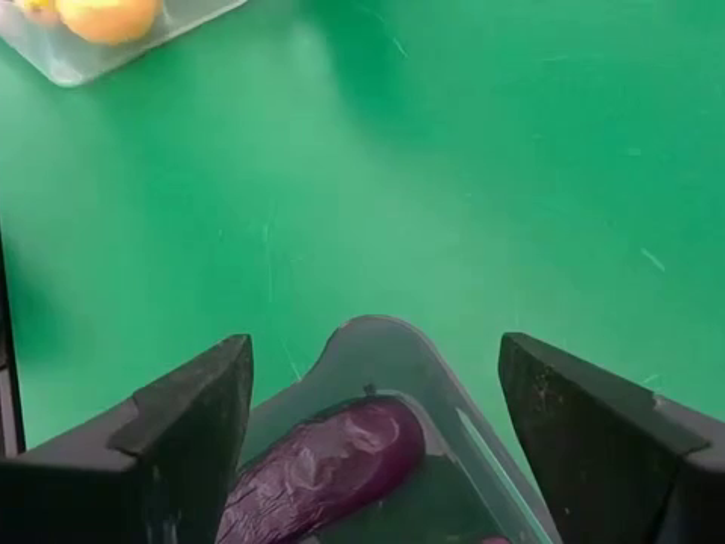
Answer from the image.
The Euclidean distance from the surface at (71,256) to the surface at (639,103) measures 37 centimetres.
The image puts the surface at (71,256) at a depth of 32 centimetres.
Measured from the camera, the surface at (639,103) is 29 centimetres away.
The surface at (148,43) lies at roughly 39 centimetres from the camera.
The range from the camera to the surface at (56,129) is 38 centimetres.
